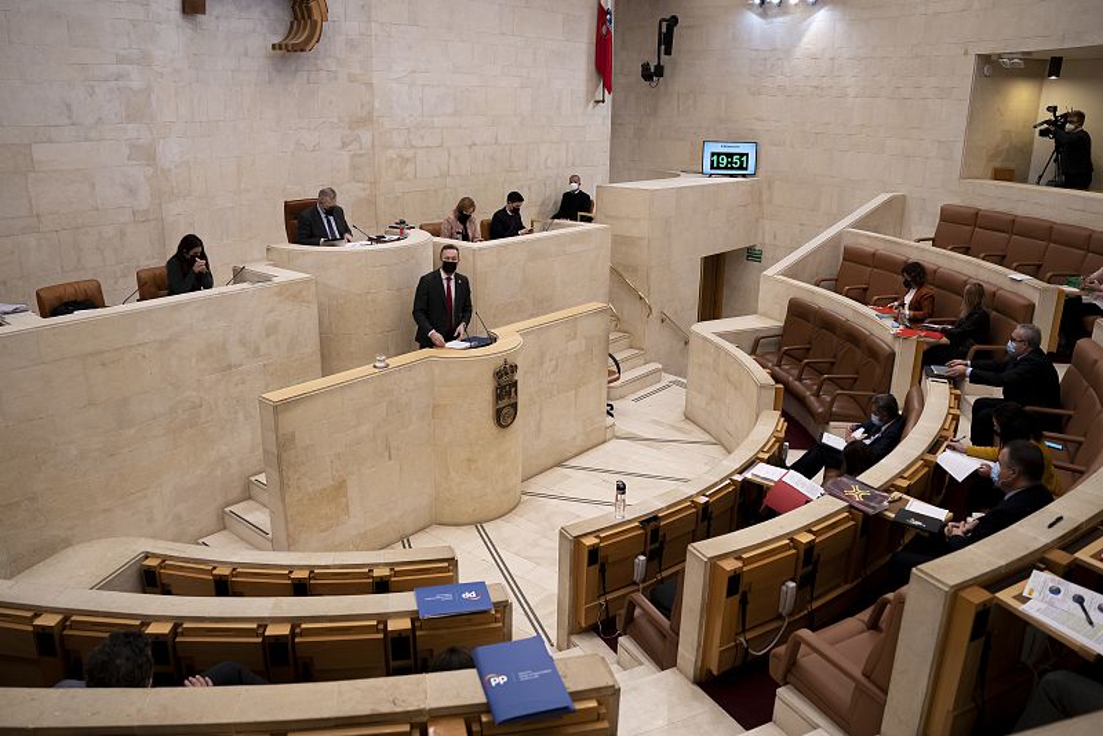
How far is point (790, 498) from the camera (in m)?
5.346
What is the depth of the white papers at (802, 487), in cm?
546.9
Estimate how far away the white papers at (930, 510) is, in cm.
483.2
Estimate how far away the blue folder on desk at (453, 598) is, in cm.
419.1
